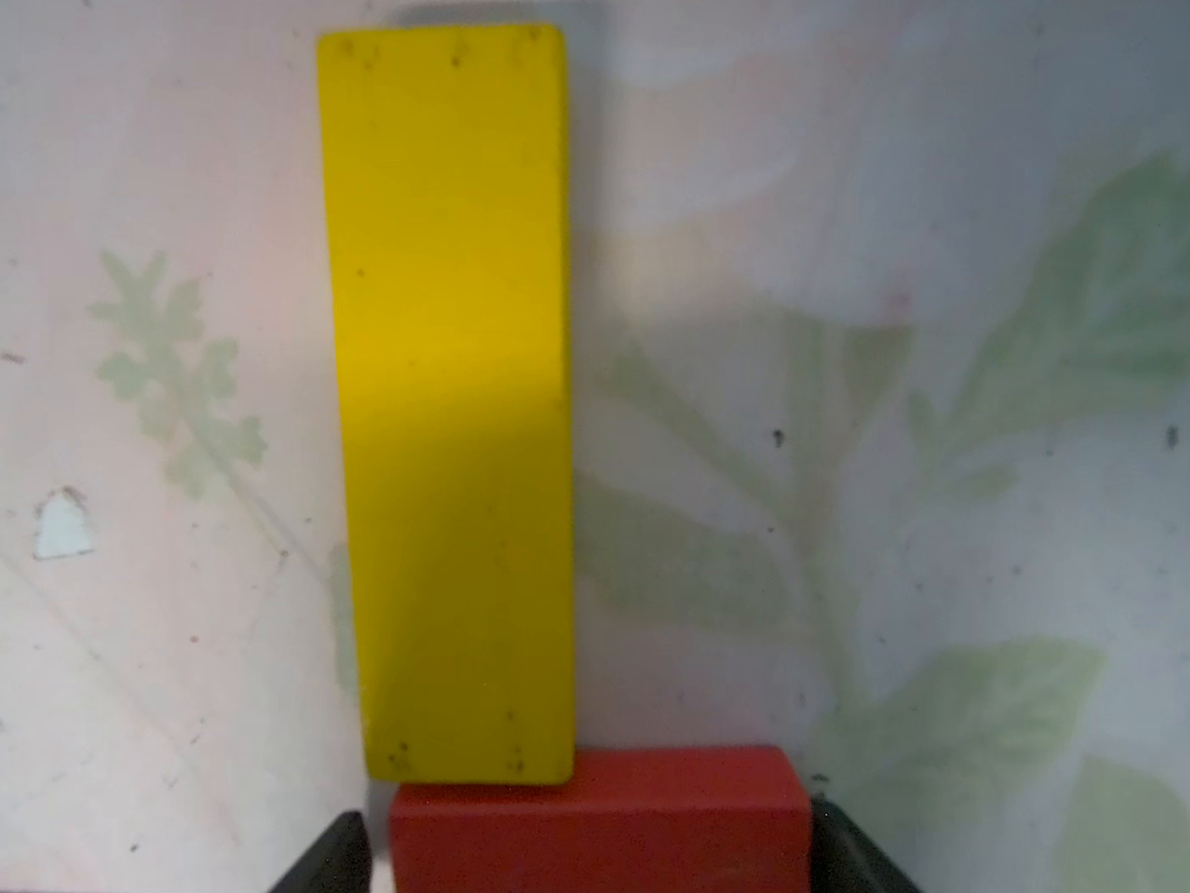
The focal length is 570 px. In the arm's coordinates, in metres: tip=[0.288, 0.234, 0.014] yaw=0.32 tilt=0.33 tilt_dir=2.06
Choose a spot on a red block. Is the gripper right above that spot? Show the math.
Red block: at (598, 866)
Where the gripper would land: (569, 825)
Gap right in the image ≈ 0.005 m
Gap up in the image ≈ 0.005 m, ignoring height (the point only appears below the landing spot because of the viewpoint)
Image right, in the arm's axes = (cos(yaw), sin(yaw)) = (cos(0.32), sin(0.32)) = (0.949, 0.315)
Image up, in the arm's axes = (-sin(yaw), cos(yaw)) = (-0.315, 0.949)
Move = gap right × image right + gap up × image up = 0.005 × (0.949, 0.315) + 0.005 × (-0.315, 0.949) = (0.003, 0.006) m
New position = tip + move = (0.288, 0.234) + (0.003, 0.006) = (0.291, 0.240) m
Distance to move = √(0.003² + 0.006²) = 0.007 m
Lined up (within 0.02 m)? 0.007 < 0.02, so yes
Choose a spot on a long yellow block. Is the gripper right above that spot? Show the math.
Long yellow block: at (451, 400)
Where the gripper would land: (569, 825)
Gap right in the image ≈ -0.016 m
Gap up in the image ≈ 0.064 m
Image right, in the arm's axes = (cos(yaw), sin(yaw)) = (cos(0.32), sin(0.32)) = (0.949, 0.315)
Image up, in the arm's axes = (-sin(yaw), cos(yaw)) = (-0.315, 0.949)
Move = gap right × image right + gap up × image up = -0.016 × (0.949, 0.315) + 0.064 × (-0.315, 0.949) = (-0.035, 0.056) m
New position = tip + move = (0.288, 0.234) + (-0.035, 0.056) = (0.253, 0.290) m
Distance to move = √((-0.035)² + 0.056²) = 0.066 m
Lined up (within 0.02 m)? 0.066 ≥ 0.02, so no
